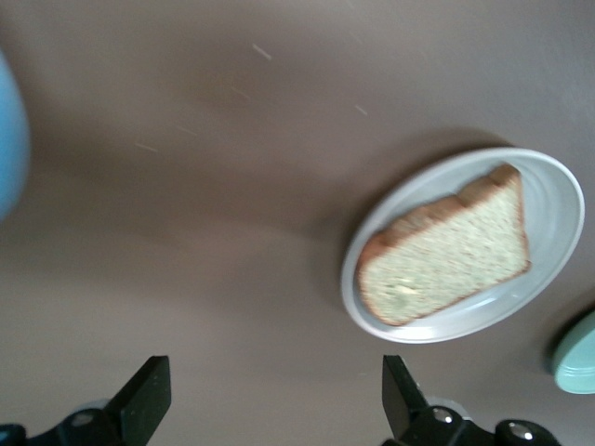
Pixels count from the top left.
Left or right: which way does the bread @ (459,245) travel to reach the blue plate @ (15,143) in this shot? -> left
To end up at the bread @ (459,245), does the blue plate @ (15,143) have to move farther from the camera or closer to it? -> farther
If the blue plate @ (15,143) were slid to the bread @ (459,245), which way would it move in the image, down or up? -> down
